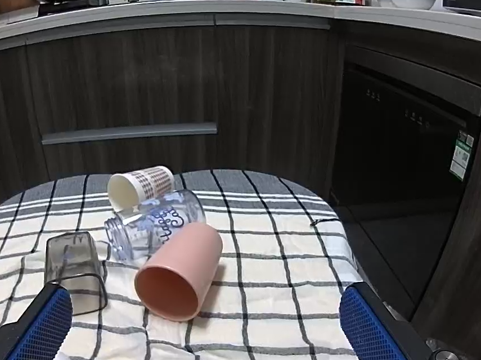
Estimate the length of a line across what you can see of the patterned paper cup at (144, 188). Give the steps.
Actual size: about 11.0 cm
Opposite edges: (108, 195), (174, 183)
Size in pixels = sqrt((174 - 108)^2 + (195 - 183)^2) = 67 px
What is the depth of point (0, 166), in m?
1.122
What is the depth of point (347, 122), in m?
1.007
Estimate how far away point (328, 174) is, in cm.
120.3
